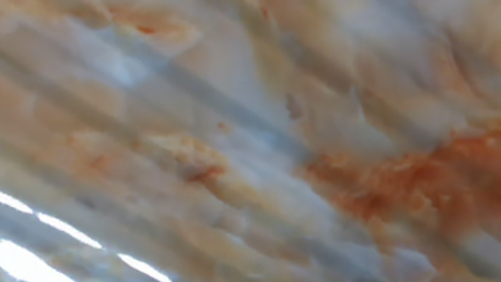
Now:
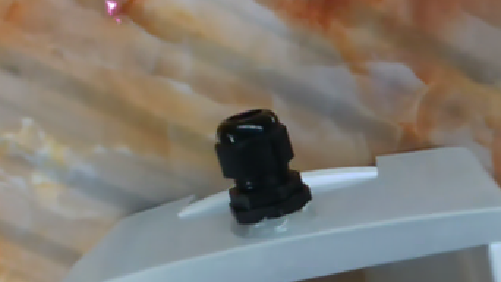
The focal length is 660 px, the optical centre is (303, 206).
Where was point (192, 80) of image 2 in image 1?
[246, 235]
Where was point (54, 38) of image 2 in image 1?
[131, 187]
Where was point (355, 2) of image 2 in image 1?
[395, 206]
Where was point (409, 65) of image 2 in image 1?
[427, 255]
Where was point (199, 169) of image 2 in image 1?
out of view
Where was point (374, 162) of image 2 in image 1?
out of view
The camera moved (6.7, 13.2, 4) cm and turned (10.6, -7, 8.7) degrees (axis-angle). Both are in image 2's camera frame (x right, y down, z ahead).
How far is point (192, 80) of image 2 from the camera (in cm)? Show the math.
Same point in image 1: (246, 235)
Lens distortion: small
With the camera's turn undone = (246, 235) rotated by (-10.6, 7, -8.7) degrees = (341, 362)
Parallax in y = 362 − 80 = 282 px
Pixels from centre = 362 − 206 = 156 px
Depth = (focal length × move down − pixels from centre × move ahead) ÷ parallax = (660 × 13.2 − 156 × 4) ÷ 282 = (8712 − 624) ÷ 282 = 8088 ÷ 282 = 28.7 cm
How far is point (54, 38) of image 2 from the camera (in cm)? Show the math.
Same point in image 1: (131, 187)
Lens distortion: small
With the camera's turn undone = (131, 187) rotated by (-10.6, 7, -8.7) degrees = (221, 329)
Parallax in y = 329 − 38 = 291 px
Pixels from centre = 329 − 206 = 123 px
Depth = (focal length × move down − pixels from centre × move ahead) ÷ parallax = (660 × 13.2 − 123 × 4) ÷ 291 = (8712 − 492) ÷ 291 = 8220 ÷ 291 = 28.2 cm
